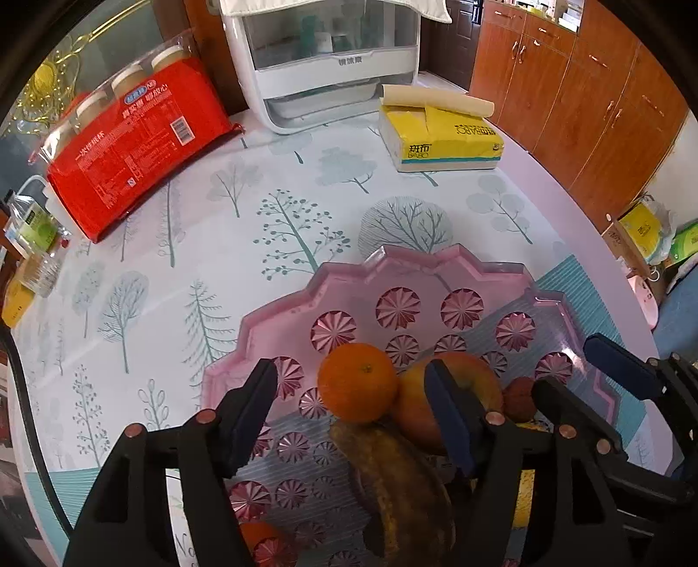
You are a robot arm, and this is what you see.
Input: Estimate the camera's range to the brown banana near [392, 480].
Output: The camera is 0.105 meters from the brown banana near [392, 480].
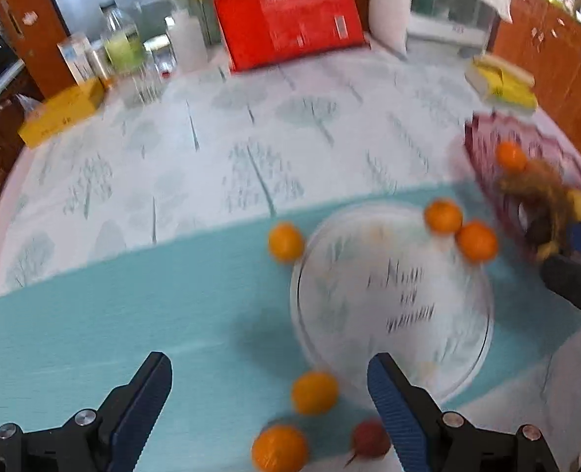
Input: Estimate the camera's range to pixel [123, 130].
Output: The camera is 0.415 meters from pixel [123, 130].
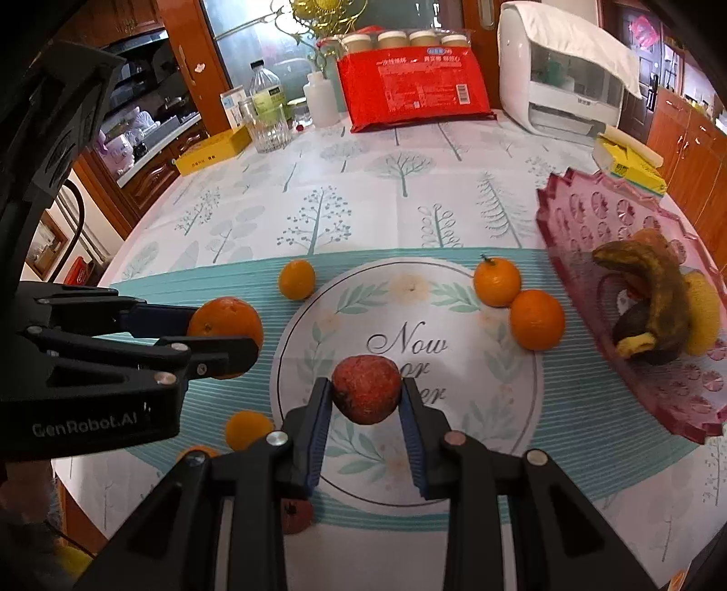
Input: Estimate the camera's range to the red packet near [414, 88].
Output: The camera is 0.370 meters from the red packet near [414, 88].
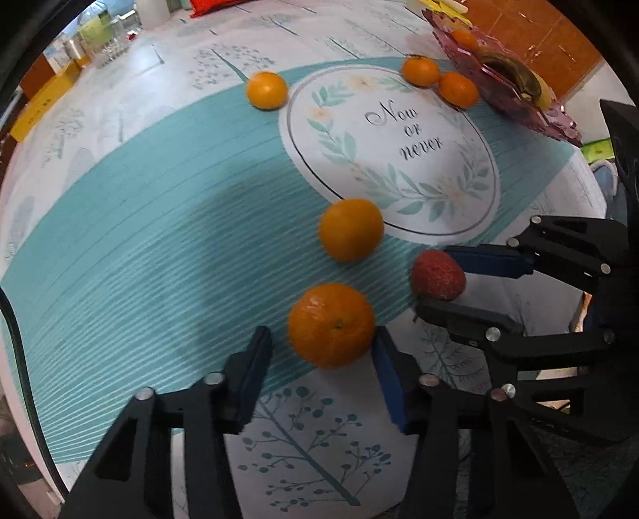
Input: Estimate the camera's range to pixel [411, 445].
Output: The camera is 0.121 meters from pixel [411, 445].
